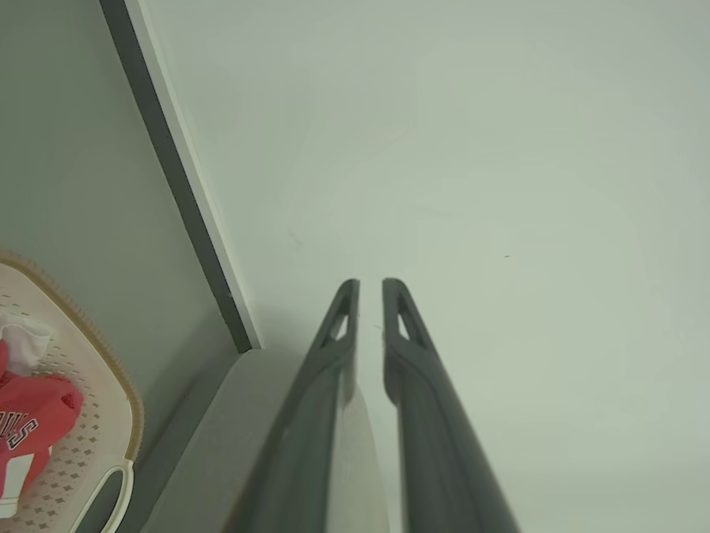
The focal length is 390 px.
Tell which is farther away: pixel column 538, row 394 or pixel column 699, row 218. I think pixel column 538, row 394.
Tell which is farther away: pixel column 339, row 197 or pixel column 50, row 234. I think pixel column 339, row 197.
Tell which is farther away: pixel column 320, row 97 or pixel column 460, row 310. I think pixel column 460, row 310.
